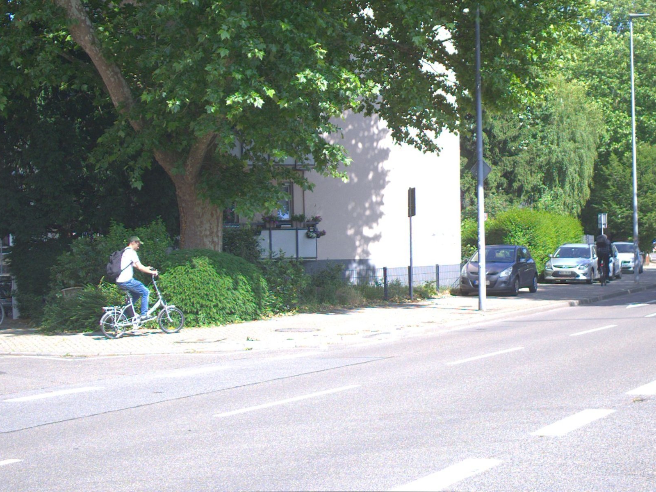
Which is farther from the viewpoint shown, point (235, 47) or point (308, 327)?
point (308, 327)

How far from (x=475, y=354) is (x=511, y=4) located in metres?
11.5

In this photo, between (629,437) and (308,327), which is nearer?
(629,437)

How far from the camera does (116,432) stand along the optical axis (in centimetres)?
1212

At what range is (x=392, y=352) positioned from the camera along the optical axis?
21.1 meters

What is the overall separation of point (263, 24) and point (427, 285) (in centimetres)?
1794

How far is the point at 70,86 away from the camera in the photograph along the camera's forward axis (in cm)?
3471

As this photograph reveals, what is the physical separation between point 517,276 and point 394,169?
219 inches

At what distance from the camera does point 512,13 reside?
2937 centimetres

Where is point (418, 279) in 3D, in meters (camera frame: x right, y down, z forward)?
(2.82, 1.05, 43.95)

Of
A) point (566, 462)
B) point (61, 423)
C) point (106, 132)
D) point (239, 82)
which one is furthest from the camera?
point (106, 132)

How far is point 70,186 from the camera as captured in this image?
32737 millimetres

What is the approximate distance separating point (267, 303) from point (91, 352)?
6.13 meters

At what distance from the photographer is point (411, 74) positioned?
3342 cm

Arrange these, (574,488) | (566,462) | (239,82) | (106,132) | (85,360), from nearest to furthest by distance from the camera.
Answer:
(574,488) < (566,462) < (85,360) < (239,82) < (106,132)

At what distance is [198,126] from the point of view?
29.3 m

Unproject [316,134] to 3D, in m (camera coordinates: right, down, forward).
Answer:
(-0.22, -2.10, 26.62)

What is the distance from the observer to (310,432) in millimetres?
11553

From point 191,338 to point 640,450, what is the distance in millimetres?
15761

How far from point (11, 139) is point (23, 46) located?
216 inches

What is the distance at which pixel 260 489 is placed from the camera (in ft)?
28.7

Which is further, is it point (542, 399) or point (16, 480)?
point (542, 399)

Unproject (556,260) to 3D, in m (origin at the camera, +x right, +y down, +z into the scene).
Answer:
(8.80, 0.53, 54.06)
